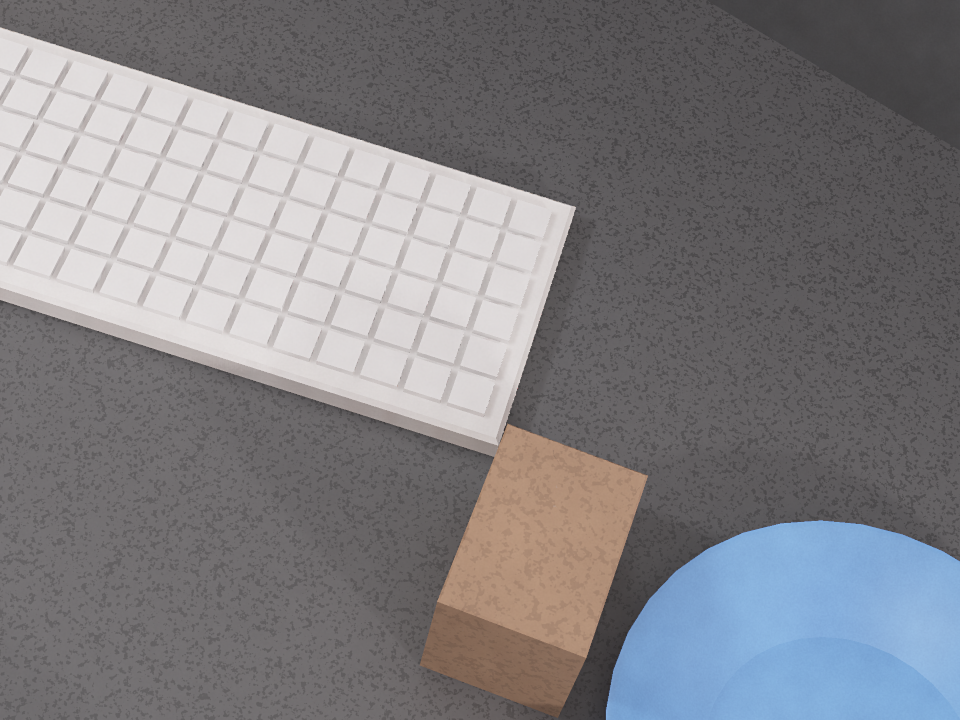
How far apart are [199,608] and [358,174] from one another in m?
0.21

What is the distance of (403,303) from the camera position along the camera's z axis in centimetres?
78.2

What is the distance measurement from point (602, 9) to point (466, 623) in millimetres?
365

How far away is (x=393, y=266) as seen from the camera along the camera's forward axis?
2.598ft

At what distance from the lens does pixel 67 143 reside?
0.80 metres

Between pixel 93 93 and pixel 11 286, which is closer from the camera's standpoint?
pixel 11 286

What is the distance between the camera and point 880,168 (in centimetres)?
87.8

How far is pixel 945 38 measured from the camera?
0.85 m

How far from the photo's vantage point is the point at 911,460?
31.29 inches

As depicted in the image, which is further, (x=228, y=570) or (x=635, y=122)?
(x=635, y=122)

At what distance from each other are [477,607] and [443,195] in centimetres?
22.2

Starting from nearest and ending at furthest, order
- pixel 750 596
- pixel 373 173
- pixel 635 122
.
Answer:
pixel 750 596
pixel 373 173
pixel 635 122

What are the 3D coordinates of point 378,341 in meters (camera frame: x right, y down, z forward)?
(-0.043, -0.008, 0.772)

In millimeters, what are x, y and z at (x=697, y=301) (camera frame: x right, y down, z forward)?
(97, -26, 823)

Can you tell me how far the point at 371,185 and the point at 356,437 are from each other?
12.0cm

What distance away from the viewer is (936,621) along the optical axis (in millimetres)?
741

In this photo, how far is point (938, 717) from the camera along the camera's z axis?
0.73 m

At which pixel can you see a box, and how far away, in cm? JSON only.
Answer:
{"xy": [533, 571], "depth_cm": 67.4}
